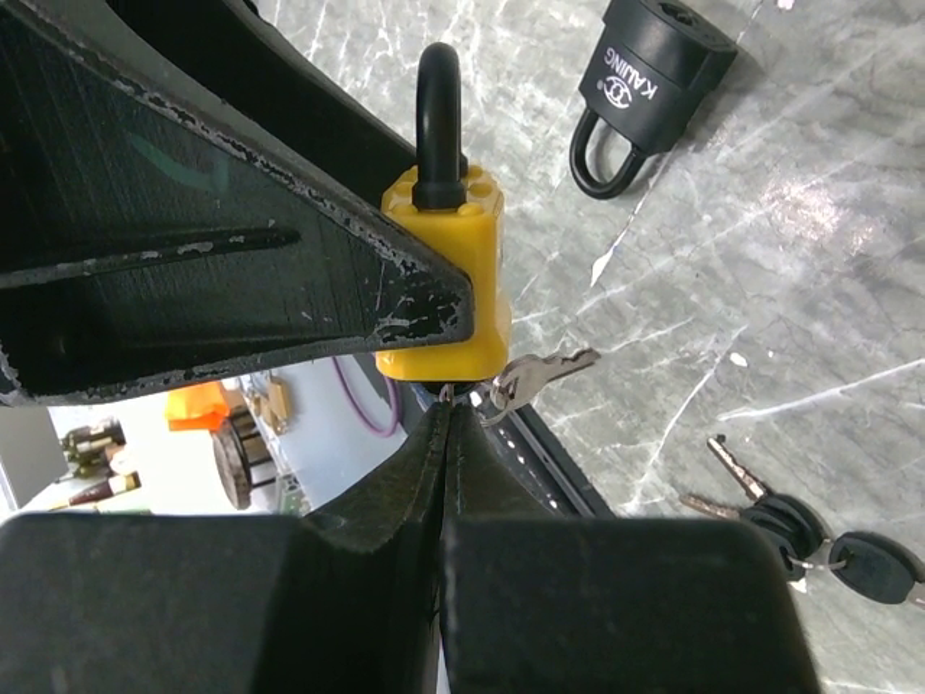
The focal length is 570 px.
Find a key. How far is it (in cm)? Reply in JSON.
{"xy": [878, 570], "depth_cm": 22.3}
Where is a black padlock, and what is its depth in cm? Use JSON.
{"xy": [659, 58], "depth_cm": 22.4}
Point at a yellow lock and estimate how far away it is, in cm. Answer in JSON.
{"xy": [464, 234], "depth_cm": 10.5}
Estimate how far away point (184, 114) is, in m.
0.084
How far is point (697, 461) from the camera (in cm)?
28.8
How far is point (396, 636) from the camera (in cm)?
6.1
